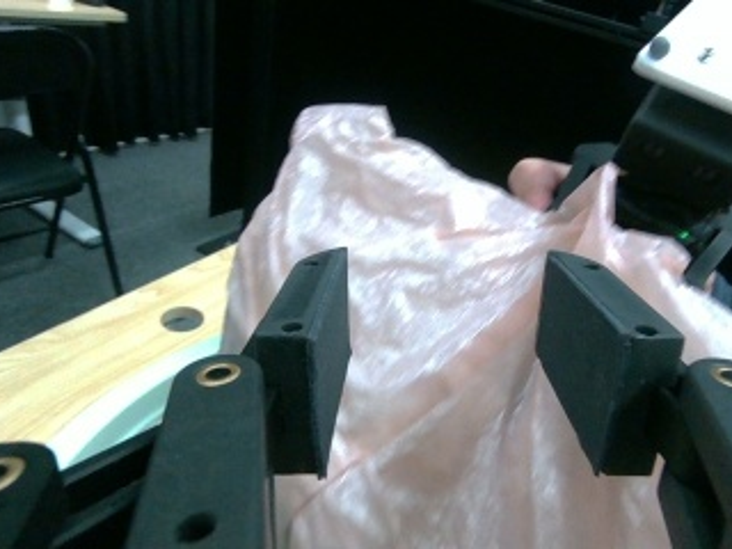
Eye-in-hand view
the tabletop located at (181, 319) observed depth (centimeters): 64
distant one of the point at (639, 129), the point at (165, 195): point at (165, 195)
closer one (the point at (33, 225), the point at (72, 21)): point at (72, 21)
distance camera to the point at (197, 138) (centimeters): 274
the point at (101, 104) or the point at (444, 298) farther away: point at (101, 104)
dist the point at (444, 298) to the tabletop located at (181, 319) (centimeters): 56
3D dist the point at (101, 104) to the point at (72, 21) (centimeters): 91
